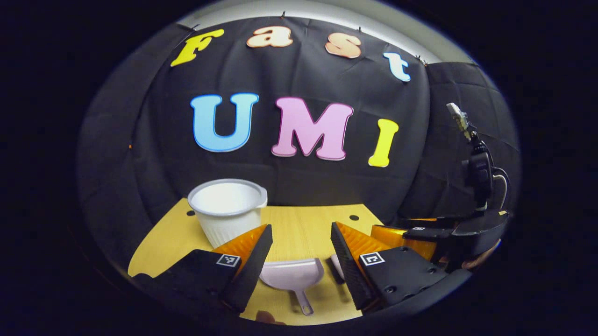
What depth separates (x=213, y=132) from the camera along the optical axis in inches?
19.43

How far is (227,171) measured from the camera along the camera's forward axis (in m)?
0.57

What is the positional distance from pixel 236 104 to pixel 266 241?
0.53 metres

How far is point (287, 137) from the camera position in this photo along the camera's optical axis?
1.773 ft

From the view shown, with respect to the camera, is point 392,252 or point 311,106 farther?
point 311,106

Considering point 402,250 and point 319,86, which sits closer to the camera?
point 402,250

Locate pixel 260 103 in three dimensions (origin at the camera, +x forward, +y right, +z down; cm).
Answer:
(47.4, -13.6, -27.5)

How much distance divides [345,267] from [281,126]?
521 millimetres

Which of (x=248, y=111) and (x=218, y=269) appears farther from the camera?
(x=248, y=111)

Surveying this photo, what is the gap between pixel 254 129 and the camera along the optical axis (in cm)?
51.4

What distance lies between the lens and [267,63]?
40.5 centimetres

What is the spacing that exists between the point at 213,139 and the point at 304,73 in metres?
0.45

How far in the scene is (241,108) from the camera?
0.47 metres

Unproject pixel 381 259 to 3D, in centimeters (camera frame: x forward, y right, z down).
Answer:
(6.4, 5.0, 6.0)

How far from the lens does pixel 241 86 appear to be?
1.437ft

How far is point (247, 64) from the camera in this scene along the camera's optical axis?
1.311ft

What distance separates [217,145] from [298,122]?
32.8cm
